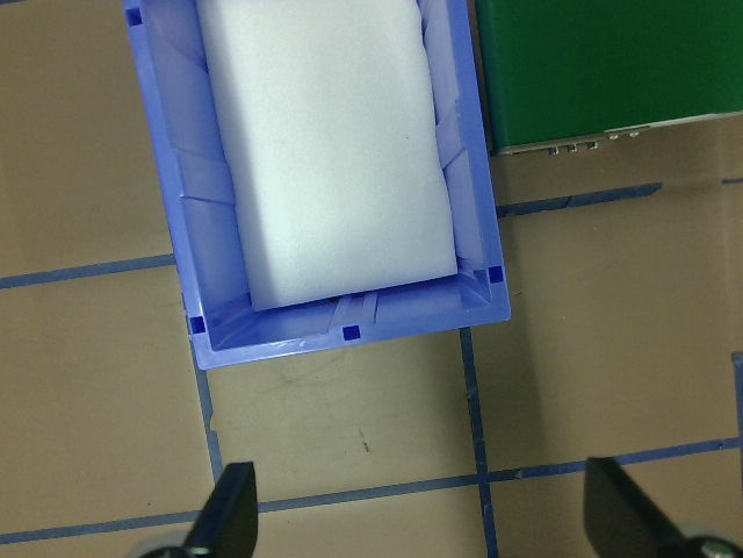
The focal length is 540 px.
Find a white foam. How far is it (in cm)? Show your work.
Location: (320, 81)
Edge pixels: (226, 155), (433, 121)
Size in the image = √((433 − 226)² + (155 − 121)²) = 210 px
Actual size ≈ 17.5 cm
Depth = focal length × actual size ÷ size in the image = 540 × 17.5 ÷ 210 = 45.0 cm
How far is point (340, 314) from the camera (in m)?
0.410
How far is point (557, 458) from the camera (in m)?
0.518
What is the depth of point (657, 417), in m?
0.510
